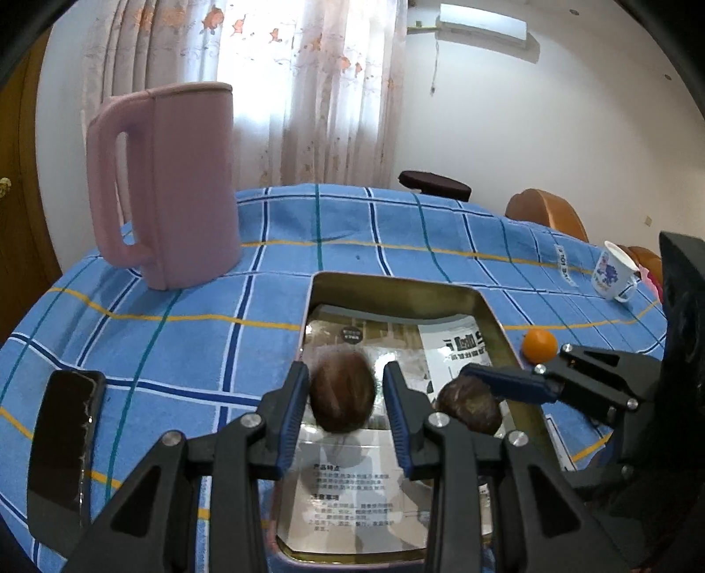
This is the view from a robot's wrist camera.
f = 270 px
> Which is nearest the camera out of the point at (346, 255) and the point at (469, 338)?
point at (469, 338)
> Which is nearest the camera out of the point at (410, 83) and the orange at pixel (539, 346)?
orange at pixel (539, 346)
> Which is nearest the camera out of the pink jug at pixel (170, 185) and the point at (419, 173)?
pink jug at pixel (170, 185)
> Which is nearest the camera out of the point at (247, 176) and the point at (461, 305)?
point at (461, 305)
